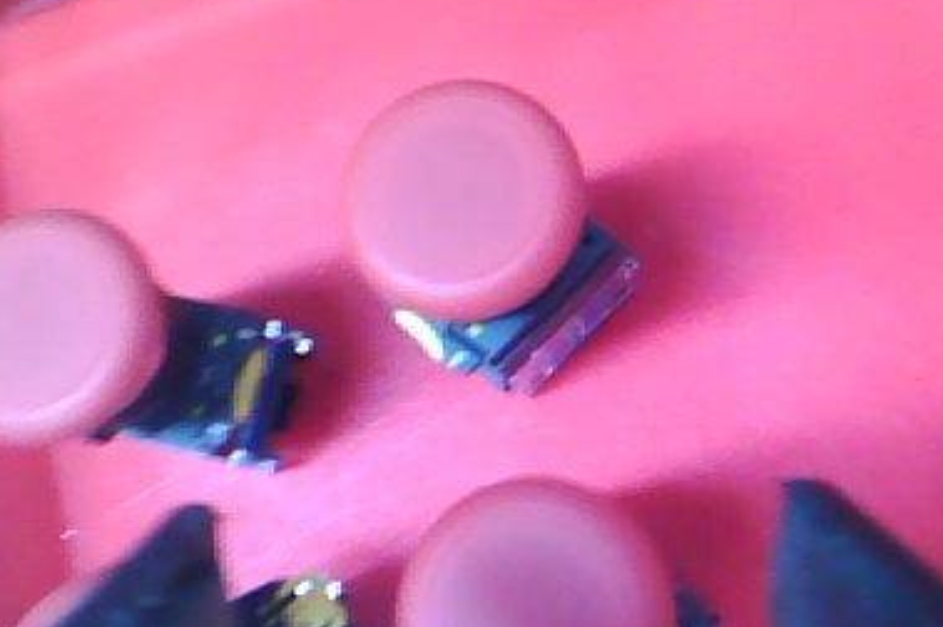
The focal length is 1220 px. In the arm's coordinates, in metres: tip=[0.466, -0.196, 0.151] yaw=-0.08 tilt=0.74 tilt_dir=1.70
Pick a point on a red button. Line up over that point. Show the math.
Red button: pixel (466, 182)
Going straight down, the gripper lands at: (593, 624)
Error right in the image ~ -0.015 m
Error up in the image ~ 0.065 m
Image right, in the arm's axes = (cos(yaw), sin(yaw)) = (cos(-0.08), sin(-0.08)) = (0.997, -0.080)
Image up, in the arm's axes = (-sin(yaw), cos(yaw)) = (0.080, 0.997)
Move = error right * image right + error up * image up = -0.015 * (0.997, -0.080) + 0.065 * (0.080, 0.997) = (-0.010, 0.066) m
Goal = tip + move = (0.466, -0.196) + (-0.010, 0.066) = (0.456, -0.130) m
Length of the move = sqrt((-0.010)**2 + 0.066**2) = 0.067 m
Lined up before the move (within 0.02 m)? 0.067 >= 0.02, so no
